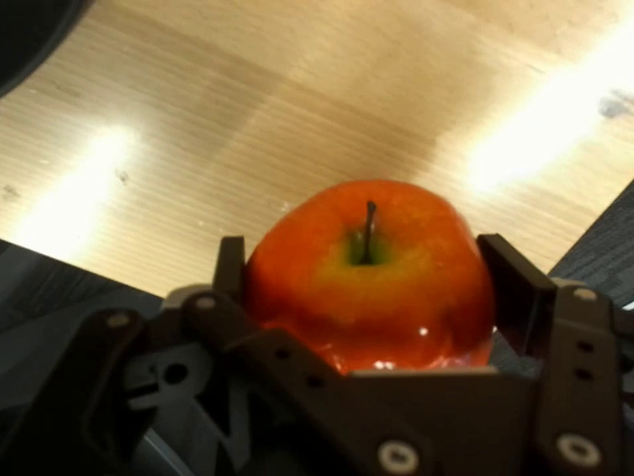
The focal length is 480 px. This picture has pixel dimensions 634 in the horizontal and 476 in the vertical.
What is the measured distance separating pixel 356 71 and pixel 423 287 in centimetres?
9.1

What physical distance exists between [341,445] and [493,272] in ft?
0.332

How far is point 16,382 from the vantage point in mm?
1111

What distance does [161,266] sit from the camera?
0.761 ft

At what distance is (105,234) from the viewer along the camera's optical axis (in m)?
0.223

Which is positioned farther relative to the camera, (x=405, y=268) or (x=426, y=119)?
(x=426, y=119)

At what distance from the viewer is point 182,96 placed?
7.35 inches

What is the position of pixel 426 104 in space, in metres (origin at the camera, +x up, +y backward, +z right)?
(0.050, -0.184, 0.041)

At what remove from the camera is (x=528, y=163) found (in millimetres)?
195

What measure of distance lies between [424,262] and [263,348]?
59 millimetres

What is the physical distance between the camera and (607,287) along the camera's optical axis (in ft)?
4.280

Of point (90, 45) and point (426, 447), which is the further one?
point (90, 45)

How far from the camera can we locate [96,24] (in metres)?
0.173

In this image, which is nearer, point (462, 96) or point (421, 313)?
point (421, 313)

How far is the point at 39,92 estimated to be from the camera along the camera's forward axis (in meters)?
0.188

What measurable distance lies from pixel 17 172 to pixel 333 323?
0.168 metres

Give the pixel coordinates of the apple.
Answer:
[372, 290]

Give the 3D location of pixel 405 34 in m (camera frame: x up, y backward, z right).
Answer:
(0.071, -0.172, 0.031)
